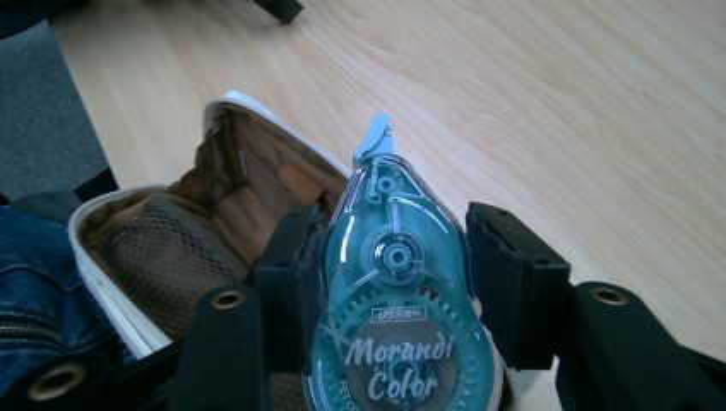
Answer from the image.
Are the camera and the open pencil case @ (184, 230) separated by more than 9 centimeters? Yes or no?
Yes
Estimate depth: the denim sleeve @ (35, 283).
~21.6 centimeters
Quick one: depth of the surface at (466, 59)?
~33.7 centimeters
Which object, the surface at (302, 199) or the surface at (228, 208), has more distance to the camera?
The surface at (228, 208)
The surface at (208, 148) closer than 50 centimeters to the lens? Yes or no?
Yes
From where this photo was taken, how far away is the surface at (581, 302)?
~6.5 centimeters
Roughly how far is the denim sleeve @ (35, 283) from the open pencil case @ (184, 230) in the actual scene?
~10.3 centimeters
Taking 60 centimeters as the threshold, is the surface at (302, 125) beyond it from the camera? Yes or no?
No
